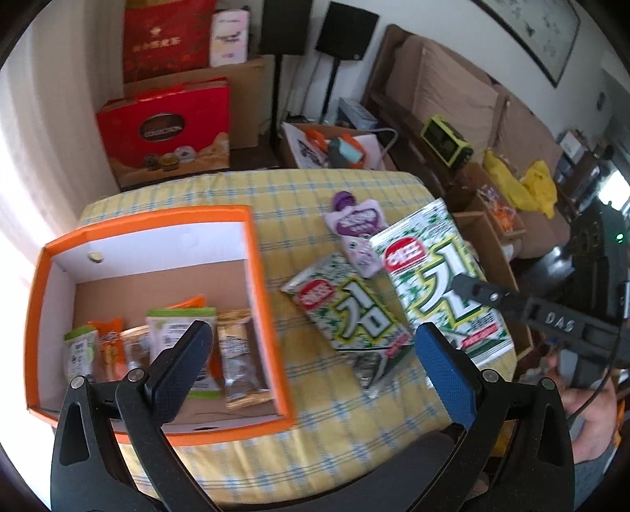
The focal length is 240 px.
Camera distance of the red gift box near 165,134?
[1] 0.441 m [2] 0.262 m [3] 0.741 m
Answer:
[1]
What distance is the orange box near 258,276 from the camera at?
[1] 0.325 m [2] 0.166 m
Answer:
[2]
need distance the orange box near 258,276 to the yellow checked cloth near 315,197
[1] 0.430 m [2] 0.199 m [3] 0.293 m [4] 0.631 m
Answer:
[2]
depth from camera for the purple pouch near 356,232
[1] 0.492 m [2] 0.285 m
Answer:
[2]
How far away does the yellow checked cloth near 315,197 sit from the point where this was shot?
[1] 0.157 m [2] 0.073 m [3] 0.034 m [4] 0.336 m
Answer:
[4]
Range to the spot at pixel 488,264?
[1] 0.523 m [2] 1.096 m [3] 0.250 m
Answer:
[1]
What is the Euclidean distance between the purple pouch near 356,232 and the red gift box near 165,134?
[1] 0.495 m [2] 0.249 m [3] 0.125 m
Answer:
[1]
